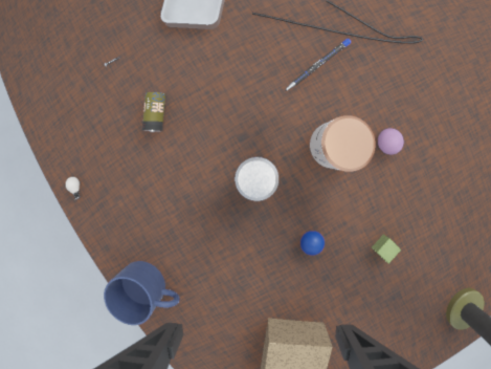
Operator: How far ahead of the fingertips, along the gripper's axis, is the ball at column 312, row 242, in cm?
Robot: approximately 37.8 centimetres
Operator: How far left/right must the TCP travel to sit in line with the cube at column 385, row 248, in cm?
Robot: right by 20.6 centimetres
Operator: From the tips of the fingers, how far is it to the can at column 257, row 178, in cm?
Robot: approximately 28.6 centimetres
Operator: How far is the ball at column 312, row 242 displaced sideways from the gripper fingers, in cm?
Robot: right by 7.9 centimetres
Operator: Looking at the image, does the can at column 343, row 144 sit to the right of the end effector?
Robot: yes
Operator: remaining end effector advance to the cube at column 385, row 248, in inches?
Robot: approximately 15.2 inches
